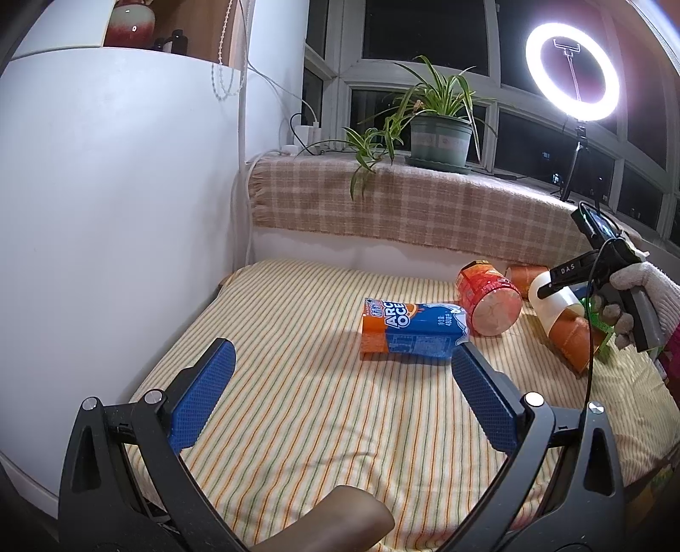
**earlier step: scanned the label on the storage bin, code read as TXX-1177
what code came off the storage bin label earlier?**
the code on the bin label was TXX-1177.

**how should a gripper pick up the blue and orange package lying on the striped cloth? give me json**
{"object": "blue and orange package", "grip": "close the jaws gently across its narrower side", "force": "light, so it doesn't get crushed", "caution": "keep clear of the red container next to it"}

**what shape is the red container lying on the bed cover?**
roughly cylindrical

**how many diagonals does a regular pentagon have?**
a regular pentagon has five diagonals.

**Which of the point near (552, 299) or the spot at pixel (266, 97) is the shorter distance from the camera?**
point near (552, 299)

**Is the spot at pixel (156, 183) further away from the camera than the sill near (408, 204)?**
nope

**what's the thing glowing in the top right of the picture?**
it's a ring light, switched on.

